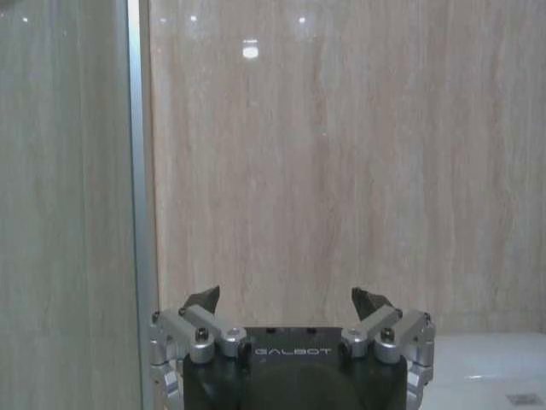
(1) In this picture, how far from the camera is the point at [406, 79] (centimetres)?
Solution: approximately 58.6cm
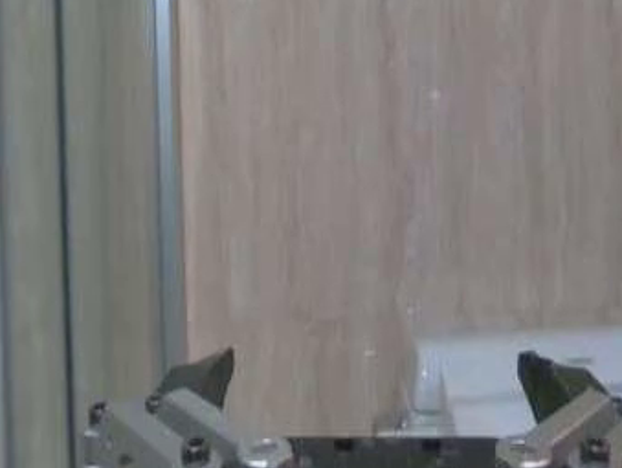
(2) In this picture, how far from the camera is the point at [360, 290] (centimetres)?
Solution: approximately 96.1cm
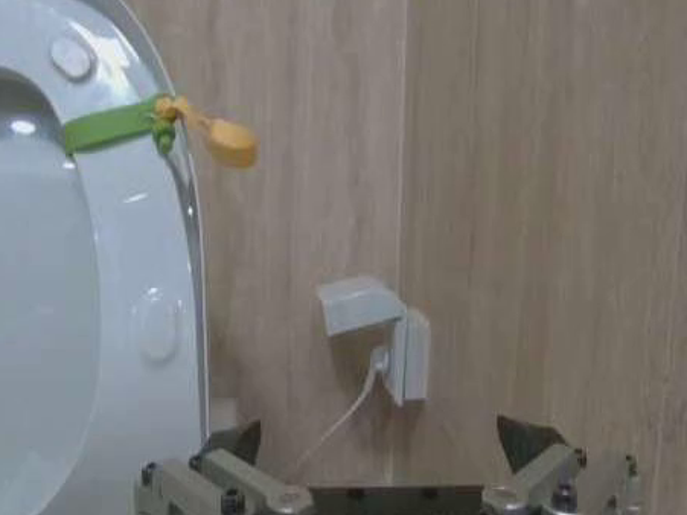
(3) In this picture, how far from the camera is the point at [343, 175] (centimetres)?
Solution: approximately 73.1cm
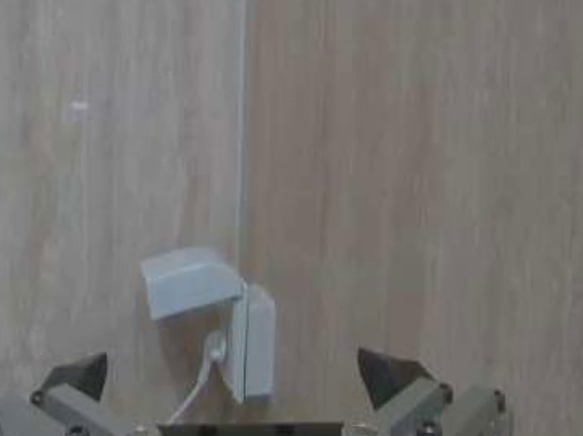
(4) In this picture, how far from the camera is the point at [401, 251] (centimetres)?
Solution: approximately 42.1cm
